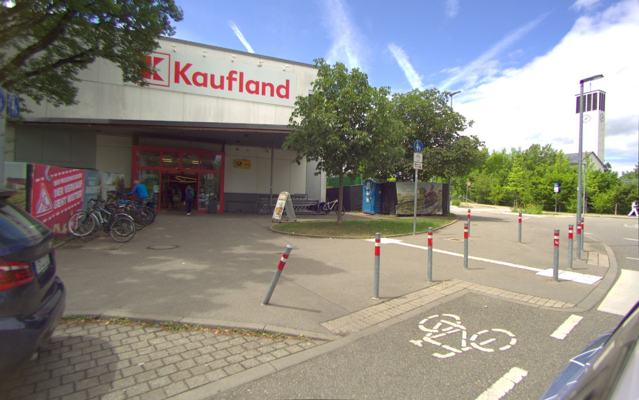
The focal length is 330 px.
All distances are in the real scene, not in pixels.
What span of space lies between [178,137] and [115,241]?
1191cm

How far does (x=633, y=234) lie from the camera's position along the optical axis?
538 inches

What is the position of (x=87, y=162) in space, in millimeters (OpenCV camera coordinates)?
(-13156, -1874, 19091)

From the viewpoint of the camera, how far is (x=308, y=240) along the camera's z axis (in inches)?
396

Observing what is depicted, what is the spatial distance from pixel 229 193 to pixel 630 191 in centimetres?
3978

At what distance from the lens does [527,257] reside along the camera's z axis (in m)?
7.87

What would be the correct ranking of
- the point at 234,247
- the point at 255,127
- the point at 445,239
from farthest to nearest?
the point at 255,127 → the point at 445,239 → the point at 234,247

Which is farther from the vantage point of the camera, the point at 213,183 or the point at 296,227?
the point at 213,183

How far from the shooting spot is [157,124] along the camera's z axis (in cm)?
1732

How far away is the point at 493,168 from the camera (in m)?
53.4

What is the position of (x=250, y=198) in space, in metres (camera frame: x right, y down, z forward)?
(-4.41, 0.15, 22.43)

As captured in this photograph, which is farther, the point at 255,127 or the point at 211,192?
the point at 211,192

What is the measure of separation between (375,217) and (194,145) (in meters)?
12.2

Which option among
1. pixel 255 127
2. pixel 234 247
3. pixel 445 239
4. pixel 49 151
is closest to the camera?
pixel 234 247

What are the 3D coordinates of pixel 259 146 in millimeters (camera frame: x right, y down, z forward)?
(-3852, -3239, 22624)

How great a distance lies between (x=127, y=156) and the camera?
19799 mm

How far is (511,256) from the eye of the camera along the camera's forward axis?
8.03 m

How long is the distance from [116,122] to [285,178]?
10510 millimetres

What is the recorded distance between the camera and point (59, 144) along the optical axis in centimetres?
1861

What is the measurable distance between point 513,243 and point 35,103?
23702mm

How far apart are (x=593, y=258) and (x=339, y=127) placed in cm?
817

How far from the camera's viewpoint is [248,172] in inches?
881

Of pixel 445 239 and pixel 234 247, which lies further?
pixel 445 239
